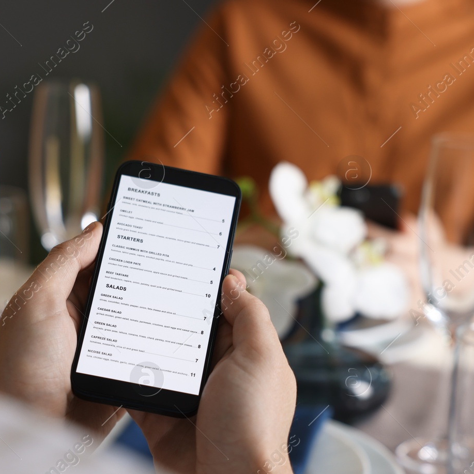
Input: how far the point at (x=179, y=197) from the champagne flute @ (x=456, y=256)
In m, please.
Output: Around 0.248 m.
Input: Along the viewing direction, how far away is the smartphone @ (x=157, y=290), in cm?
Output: Around 56.3 cm.
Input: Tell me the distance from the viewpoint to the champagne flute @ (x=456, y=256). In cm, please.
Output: Around 73.7 cm.
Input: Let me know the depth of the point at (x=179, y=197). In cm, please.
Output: Around 57.7 cm.
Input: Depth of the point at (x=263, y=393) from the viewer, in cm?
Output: Around 55.9 cm.
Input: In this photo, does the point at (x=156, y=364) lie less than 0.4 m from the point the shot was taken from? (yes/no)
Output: No.
